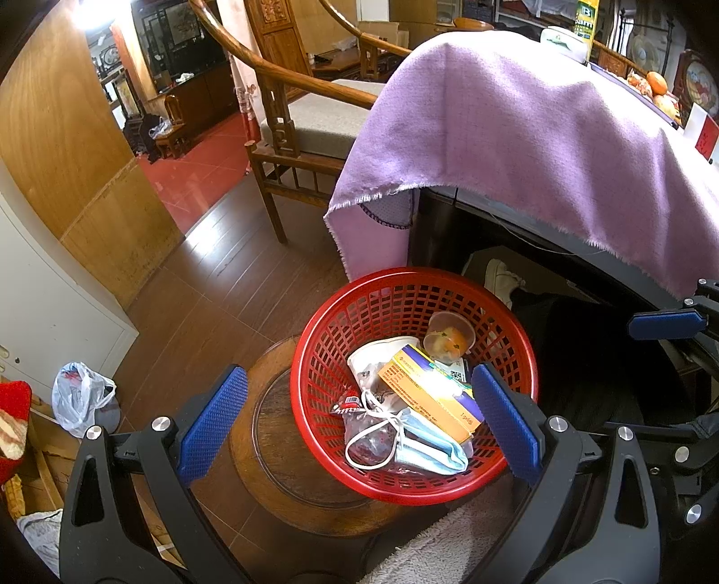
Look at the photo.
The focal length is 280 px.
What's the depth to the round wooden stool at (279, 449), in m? It's about 0.327 m away.
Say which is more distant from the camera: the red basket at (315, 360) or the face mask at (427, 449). The red basket, it's more distant.
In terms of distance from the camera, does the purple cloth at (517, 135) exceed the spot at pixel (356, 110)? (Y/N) N
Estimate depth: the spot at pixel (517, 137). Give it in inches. It's 4.5 in away.
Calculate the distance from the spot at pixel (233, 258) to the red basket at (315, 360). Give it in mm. Approximately 967 mm.
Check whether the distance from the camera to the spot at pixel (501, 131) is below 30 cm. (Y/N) Y
